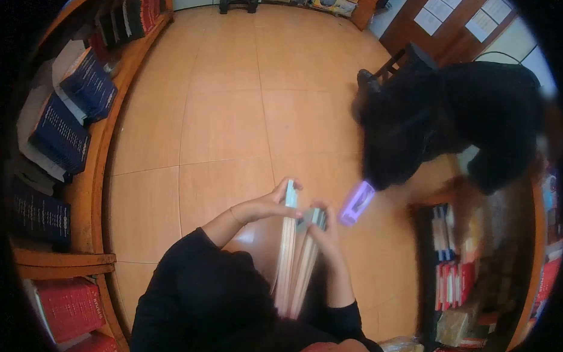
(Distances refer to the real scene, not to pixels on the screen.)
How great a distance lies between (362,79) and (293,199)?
34.06 inches

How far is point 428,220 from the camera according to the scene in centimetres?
70.6

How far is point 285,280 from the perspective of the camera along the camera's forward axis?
334 mm

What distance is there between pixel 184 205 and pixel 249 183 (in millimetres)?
284

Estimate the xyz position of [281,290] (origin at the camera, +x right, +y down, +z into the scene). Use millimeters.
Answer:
(-2, 232, 325)

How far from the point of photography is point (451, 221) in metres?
0.567

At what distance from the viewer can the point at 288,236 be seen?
0.363 meters

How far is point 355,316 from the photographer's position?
12.82 inches

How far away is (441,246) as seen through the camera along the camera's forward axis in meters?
0.595

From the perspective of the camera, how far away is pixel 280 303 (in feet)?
1.028

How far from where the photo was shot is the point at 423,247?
710 mm

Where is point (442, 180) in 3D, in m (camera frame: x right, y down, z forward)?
(0.967, 0.015, 0.801)

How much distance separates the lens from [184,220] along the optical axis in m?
0.636

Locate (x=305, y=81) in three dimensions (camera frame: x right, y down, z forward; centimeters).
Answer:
(13.9, -55.5, 98.8)
